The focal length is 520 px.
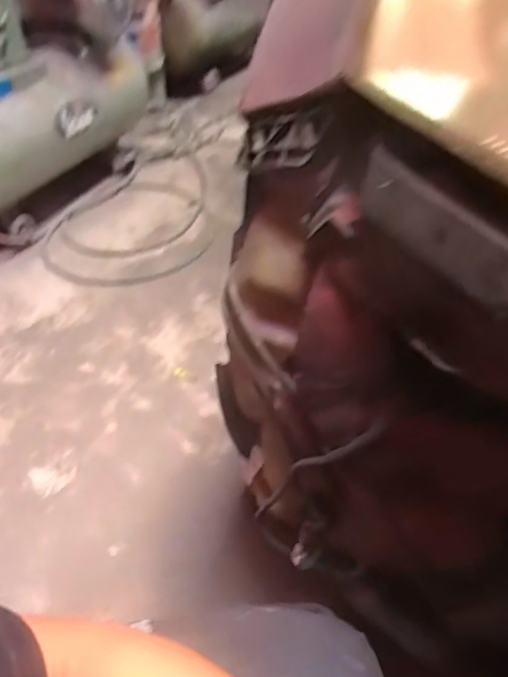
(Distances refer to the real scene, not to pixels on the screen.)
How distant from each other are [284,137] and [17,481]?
85.0cm

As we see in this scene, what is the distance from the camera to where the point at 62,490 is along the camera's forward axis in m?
0.958

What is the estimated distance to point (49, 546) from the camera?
865 mm

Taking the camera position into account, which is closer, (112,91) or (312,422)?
(312,422)

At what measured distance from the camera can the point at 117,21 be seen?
1737mm

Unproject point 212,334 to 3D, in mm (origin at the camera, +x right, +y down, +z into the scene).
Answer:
(-116, 2, 1359)

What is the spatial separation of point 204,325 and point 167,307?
0.130m

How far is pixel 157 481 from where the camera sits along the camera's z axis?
1020mm

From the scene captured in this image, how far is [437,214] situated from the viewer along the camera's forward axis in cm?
30.4

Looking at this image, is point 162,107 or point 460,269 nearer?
point 460,269

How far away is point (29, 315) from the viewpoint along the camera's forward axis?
55.02 inches

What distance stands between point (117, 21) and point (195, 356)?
1.129 m

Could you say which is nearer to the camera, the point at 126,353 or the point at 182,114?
the point at 126,353

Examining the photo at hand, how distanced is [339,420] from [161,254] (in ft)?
4.208

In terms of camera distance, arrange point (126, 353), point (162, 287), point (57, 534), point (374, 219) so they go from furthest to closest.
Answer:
point (162, 287) > point (126, 353) > point (57, 534) > point (374, 219)

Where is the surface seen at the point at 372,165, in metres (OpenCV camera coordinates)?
(0.066, -0.098, 0.349)

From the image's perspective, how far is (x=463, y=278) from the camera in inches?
11.51

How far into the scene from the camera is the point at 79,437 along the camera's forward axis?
3.544 ft

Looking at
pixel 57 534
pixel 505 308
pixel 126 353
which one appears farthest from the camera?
pixel 126 353

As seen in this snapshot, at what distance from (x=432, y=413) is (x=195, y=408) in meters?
0.839

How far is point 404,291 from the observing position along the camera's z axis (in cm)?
34.2

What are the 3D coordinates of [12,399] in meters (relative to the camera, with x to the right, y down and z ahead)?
(-0.569, 0.147, 1.134)

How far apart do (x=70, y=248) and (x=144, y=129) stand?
92.7 centimetres
